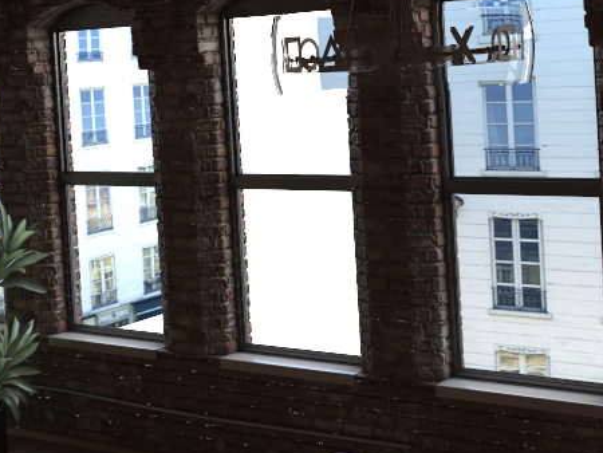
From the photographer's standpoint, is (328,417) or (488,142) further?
(328,417)

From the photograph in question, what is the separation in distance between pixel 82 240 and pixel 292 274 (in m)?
1.73

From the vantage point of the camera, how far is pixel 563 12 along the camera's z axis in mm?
5694

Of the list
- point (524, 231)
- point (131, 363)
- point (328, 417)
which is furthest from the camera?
point (131, 363)

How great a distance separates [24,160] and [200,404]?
2024 millimetres

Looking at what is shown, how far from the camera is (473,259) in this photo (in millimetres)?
6199

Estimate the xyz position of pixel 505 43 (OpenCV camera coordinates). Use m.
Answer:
(0.58, -0.51, 3.30)

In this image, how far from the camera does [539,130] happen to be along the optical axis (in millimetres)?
5878

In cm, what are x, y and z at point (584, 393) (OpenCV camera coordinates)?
(140, 82, 590)

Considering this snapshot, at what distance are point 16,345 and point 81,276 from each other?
1.89ft

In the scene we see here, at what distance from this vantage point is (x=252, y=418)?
23.1 feet

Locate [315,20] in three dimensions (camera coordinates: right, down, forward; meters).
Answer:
(0.04, -0.58, 3.30)

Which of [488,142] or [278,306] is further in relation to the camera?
[278,306]

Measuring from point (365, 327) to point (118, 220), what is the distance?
6.65 feet

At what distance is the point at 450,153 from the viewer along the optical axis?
6197 mm

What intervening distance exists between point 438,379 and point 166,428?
197cm

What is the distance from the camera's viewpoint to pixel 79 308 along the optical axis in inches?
318

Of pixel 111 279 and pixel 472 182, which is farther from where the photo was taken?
pixel 111 279

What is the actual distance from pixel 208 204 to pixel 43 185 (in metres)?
1.44

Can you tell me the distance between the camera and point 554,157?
5.85 metres

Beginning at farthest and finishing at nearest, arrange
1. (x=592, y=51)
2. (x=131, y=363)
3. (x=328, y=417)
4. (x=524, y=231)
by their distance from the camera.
(x=131, y=363) → (x=328, y=417) → (x=524, y=231) → (x=592, y=51)

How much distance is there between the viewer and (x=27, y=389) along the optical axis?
7821 mm

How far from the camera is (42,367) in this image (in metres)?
8.11
